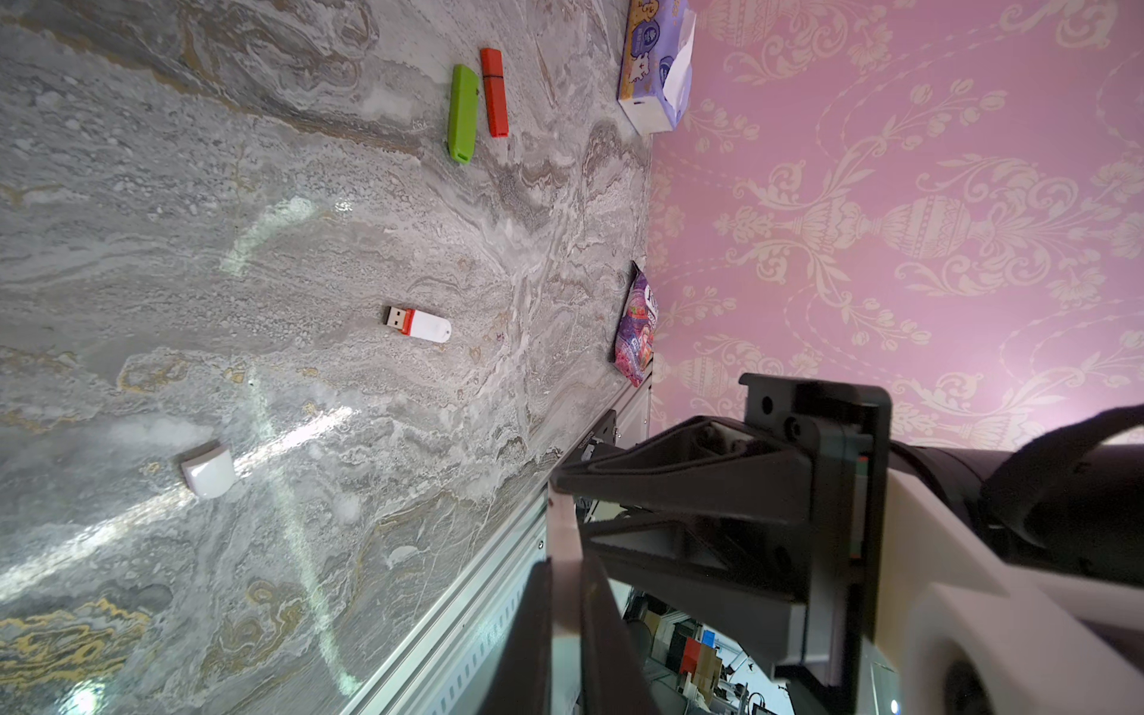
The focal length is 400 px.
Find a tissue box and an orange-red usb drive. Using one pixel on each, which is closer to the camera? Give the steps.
Tissue box: pixel (661, 23), depth ~ 47.3 cm
Orange-red usb drive: pixel (490, 55), depth ~ 29.7 cm
Comparison: 29.7 < 47.3
Answer: orange-red usb drive
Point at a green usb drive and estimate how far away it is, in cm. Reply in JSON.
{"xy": [462, 112], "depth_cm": 28.0}
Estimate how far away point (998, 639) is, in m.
0.064
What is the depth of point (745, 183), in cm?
65.6
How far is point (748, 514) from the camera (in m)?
0.125
